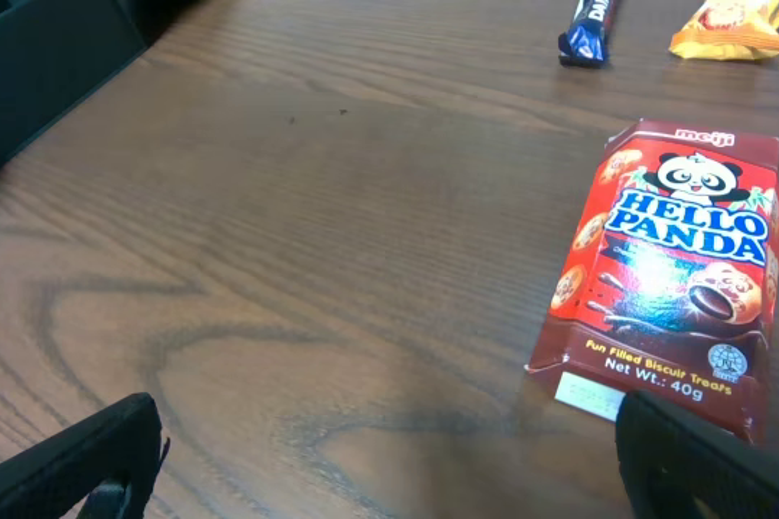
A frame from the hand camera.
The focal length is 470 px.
Prompt: Placing a thin print of this photo face up on a lightbox and looking down, which side would the Hello Panda box @ (x=659, y=325) appear on: left or right?
Response: right

Prompt: Turning the picture 90 degrees anticlockwise into portrait, which half would hold the yellow snack pack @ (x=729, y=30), the top or bottom?
Response: top

Prompt: Which side border of the image, left or right, has less space between it and the Hello Panda box @ (x=659, y=325)?
Response: right

